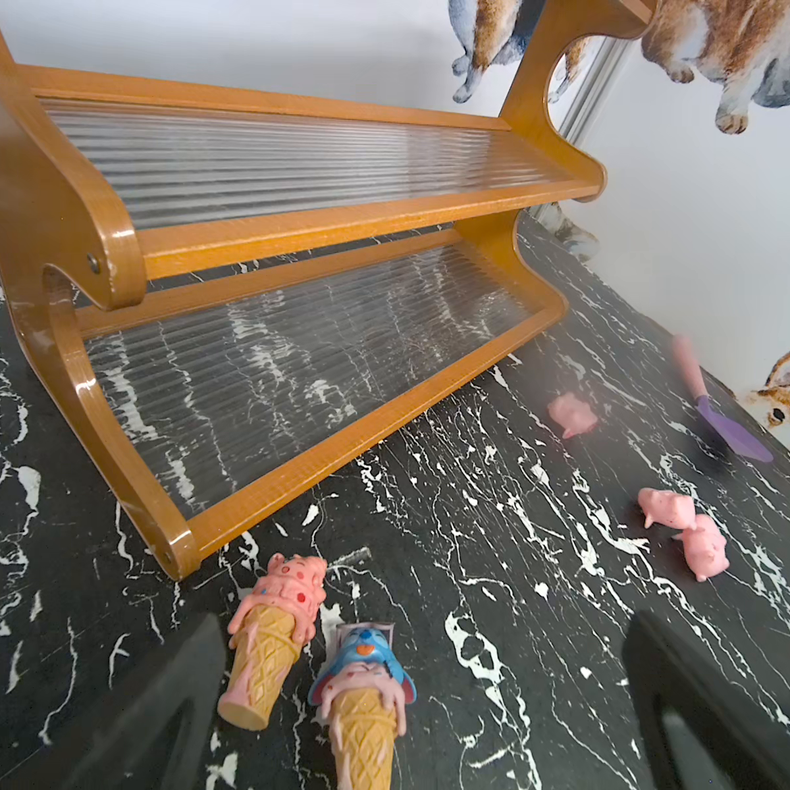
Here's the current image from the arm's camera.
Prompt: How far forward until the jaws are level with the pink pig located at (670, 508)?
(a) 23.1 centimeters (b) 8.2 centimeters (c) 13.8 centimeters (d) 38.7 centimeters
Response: a

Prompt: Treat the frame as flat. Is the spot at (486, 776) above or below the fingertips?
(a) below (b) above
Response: a

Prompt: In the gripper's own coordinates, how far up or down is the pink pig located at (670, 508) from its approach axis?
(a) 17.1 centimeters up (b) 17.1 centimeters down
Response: b

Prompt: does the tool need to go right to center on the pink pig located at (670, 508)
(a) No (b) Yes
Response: b

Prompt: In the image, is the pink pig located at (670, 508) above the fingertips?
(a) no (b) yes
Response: b

